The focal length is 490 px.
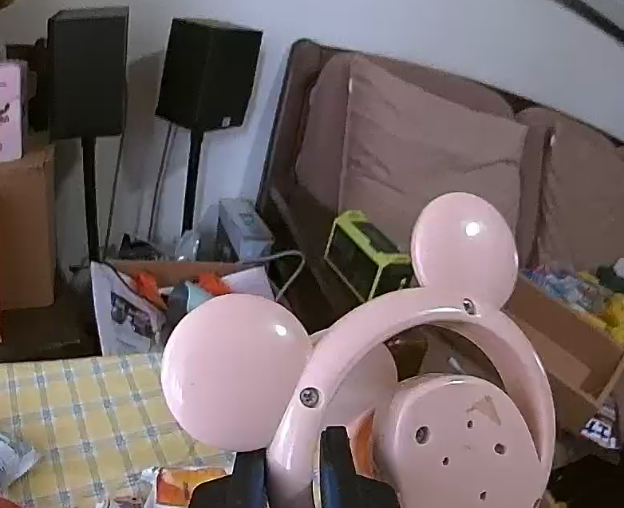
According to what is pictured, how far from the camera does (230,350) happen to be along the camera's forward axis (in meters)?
0.102

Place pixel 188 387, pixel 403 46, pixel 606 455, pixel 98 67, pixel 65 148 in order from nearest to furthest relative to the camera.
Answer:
pixel 188 387 < pixel 98 67 < pixel 606 455 < pixel 65 148 < pixel 403 46

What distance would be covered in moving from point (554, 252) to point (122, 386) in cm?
126.6

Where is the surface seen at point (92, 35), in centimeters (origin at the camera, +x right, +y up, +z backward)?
(-35.7, 37.6, -71.0)

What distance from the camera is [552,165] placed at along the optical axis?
1.315 metres

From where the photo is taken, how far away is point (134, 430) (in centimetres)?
39.1

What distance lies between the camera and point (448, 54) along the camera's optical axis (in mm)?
1320

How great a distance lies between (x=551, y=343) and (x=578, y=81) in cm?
108.1

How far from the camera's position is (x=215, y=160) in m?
1.229

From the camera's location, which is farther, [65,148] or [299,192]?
[299,192]

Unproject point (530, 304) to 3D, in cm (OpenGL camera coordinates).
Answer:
(49.7, -10.4, -104.0)

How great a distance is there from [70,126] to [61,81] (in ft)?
0.286

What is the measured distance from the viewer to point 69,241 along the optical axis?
3.516ft

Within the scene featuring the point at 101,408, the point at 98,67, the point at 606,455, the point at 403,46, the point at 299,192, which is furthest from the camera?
the point at 403,46

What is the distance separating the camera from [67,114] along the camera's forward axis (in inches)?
30.28

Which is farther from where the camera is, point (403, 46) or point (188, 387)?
point (403, 46)

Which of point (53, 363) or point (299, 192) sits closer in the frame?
point (53, 363)

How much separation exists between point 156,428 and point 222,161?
927mm

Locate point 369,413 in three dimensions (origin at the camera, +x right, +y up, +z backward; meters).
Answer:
(0.014, -0.039, -0.115)

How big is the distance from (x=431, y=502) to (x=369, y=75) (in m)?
1.034

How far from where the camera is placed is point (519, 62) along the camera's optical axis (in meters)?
1.413

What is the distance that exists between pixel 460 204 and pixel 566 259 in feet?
4.586

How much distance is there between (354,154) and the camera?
3.390 ft
